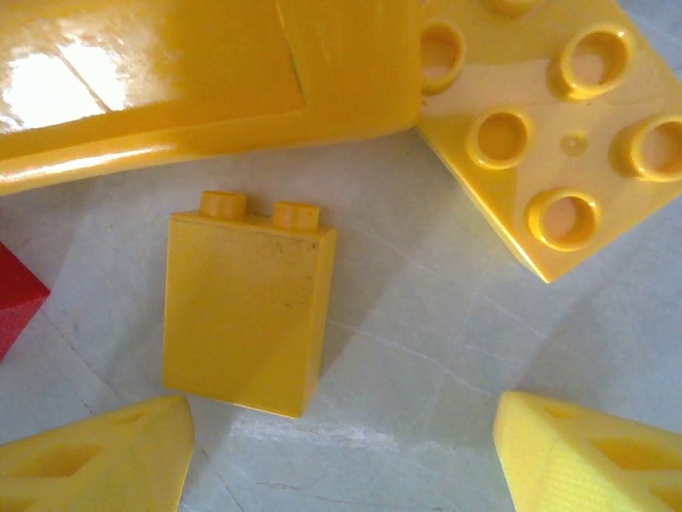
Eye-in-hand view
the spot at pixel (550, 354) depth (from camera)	88 millimeters
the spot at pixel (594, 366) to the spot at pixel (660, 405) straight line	15 millimeters
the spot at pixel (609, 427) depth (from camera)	72 millimeters
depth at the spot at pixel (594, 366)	87 millimeters
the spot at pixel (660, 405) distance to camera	86 millimeters
